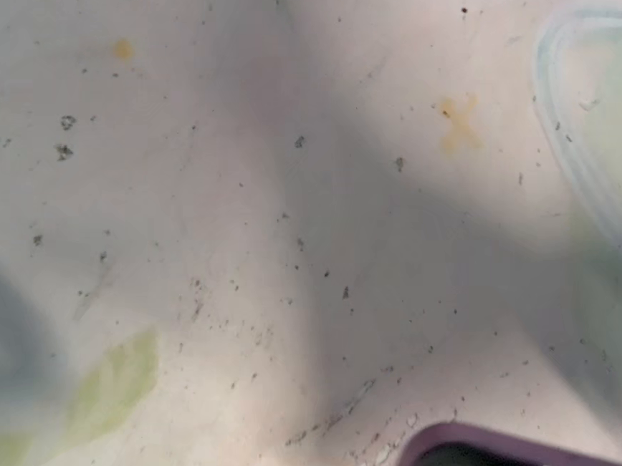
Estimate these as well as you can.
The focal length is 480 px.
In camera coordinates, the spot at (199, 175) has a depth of 12.8 centimetres.
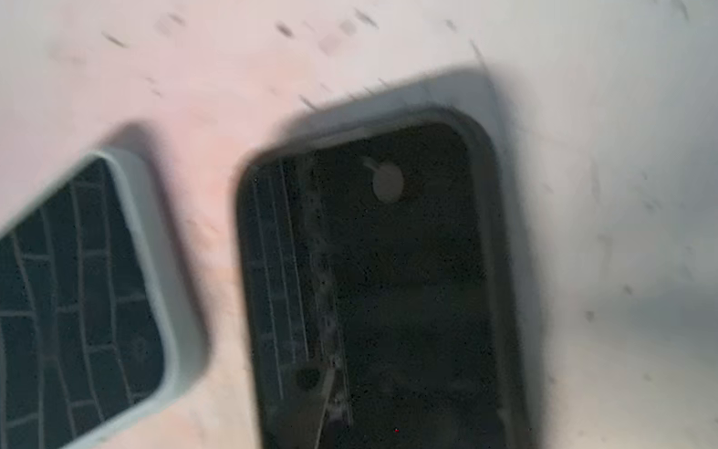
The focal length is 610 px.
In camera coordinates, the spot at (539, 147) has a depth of 13.4 centimetres.
